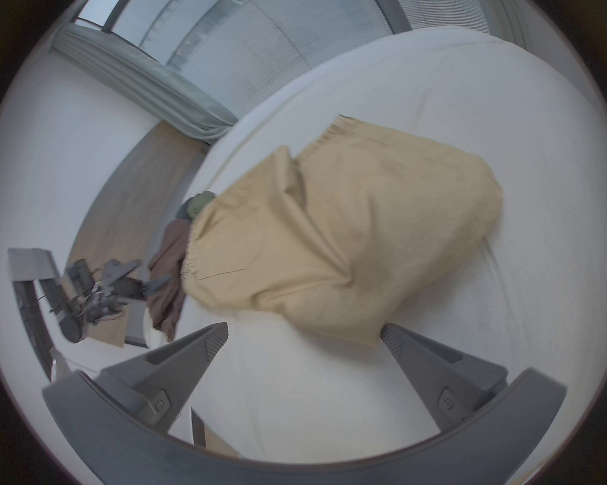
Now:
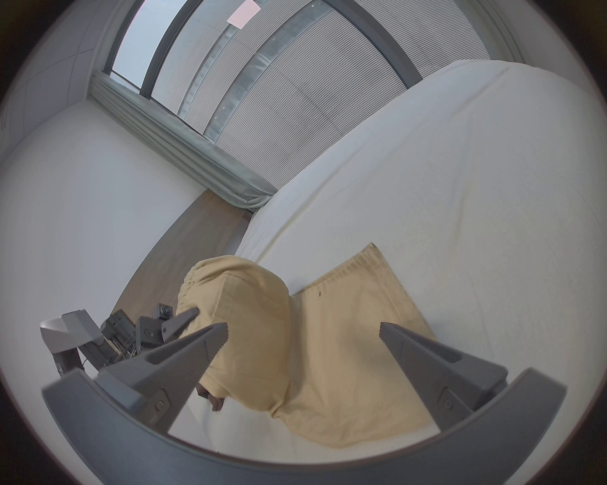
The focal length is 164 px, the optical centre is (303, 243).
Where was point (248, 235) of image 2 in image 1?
[205, 166]
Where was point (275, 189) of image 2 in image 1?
[235, 119]
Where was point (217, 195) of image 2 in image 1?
[173, 126]
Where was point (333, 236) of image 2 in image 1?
[291, 135]
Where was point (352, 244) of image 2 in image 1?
[309, 136]
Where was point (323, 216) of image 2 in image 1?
[283, 124]
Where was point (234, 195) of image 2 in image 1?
[191, 125]
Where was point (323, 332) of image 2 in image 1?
[272, 217]
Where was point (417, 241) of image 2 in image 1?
[377, 123]
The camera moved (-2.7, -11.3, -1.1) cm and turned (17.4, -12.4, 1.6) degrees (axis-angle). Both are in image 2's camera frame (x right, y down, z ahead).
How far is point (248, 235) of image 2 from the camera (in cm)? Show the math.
Same point in image 1: (205, 166)
Lens distortion: too large to triangulate
Depth by eye ≈ 109.5 cm
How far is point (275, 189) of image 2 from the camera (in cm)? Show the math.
Same point in image 1: (235, 119)
Lens distortion: too large to triangulate
Depth by eye ≈ 134.6 cm
